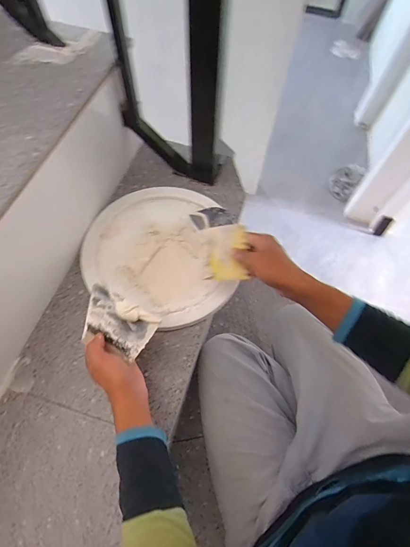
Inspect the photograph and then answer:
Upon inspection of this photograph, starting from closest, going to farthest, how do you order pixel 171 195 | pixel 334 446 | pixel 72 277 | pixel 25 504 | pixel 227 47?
pixel 25 504 < pixel 334 446 < pixel 72 277 < pixel 171 195 < pixel 227 47

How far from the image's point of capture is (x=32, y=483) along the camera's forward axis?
0.43m

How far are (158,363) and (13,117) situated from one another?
425 mm

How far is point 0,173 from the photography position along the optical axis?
0.40 meters

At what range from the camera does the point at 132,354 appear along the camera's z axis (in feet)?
1.44

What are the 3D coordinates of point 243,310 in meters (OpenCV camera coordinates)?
(0.094, 0.090, 0.749)

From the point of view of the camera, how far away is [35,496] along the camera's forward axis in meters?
0.42

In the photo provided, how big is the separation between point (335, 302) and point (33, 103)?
51.7 centimetres

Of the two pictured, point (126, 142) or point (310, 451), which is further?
point (126, 142)

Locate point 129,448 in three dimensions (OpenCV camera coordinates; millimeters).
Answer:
(-91, 211, 367)

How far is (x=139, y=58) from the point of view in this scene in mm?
711

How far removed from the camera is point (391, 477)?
0.43m

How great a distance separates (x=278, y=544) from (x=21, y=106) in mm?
727

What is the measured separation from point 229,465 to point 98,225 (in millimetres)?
488

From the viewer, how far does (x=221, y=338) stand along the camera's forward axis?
0.61 meters

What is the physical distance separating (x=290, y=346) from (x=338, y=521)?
32.0cm

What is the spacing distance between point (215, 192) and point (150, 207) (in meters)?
0.15

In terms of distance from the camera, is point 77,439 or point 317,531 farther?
point 77,439

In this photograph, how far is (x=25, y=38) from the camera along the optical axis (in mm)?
513

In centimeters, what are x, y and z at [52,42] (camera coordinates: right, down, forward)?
(-26.1, -39.4, 52.0)

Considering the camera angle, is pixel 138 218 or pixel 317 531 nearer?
pixel 317 531

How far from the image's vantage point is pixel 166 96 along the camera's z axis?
0.75 metres

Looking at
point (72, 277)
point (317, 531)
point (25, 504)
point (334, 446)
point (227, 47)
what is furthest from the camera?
point (227, 47)
